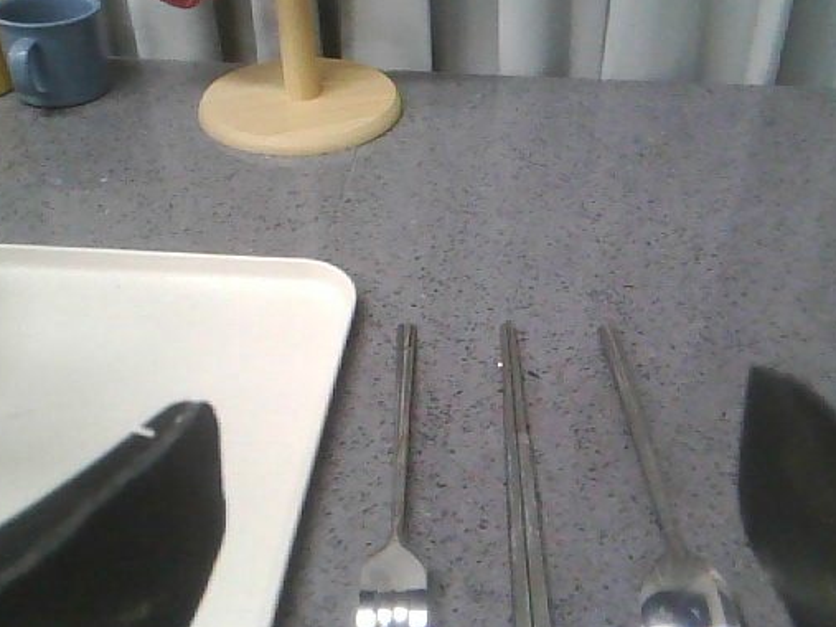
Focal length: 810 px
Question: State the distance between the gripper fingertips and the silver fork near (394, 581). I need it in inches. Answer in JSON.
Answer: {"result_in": 8.2}

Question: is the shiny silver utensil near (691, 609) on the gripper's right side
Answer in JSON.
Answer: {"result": true}

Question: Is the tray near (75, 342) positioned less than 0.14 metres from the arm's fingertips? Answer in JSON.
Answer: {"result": false}

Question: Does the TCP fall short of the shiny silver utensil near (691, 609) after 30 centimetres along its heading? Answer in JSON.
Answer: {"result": false}

